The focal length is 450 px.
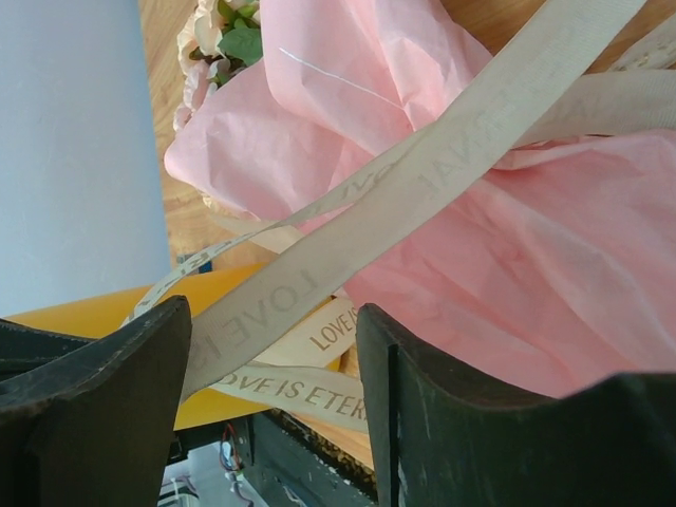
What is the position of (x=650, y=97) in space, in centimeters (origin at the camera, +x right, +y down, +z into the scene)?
(11.4, -5.8, 17.9)

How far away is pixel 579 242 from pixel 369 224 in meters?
0.068

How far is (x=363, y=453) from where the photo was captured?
36.9cm

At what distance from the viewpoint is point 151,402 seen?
108mm

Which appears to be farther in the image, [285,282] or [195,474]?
[195,474]

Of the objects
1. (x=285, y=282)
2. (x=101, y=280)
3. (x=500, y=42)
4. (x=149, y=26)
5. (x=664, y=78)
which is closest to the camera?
(x=285, y=282)

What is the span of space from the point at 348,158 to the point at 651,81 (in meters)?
0.149

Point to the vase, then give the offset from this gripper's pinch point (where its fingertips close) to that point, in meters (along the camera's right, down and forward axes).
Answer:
(100, 301), offset (-0.139, 0.016, 0.145)

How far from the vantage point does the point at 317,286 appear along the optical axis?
5.64 inches

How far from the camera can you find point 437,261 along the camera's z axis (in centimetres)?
22.4

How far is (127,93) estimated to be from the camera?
0.832 metres

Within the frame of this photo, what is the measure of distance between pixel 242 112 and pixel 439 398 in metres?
0.273

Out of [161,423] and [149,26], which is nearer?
[161,423]

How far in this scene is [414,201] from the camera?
14.9cm

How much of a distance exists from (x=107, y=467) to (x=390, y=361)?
6.1 cm

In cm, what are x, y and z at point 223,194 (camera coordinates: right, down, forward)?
(-7.6, -3.9, 29.4)

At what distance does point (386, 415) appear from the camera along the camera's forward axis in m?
0.106

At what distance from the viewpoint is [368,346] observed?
0.132 m
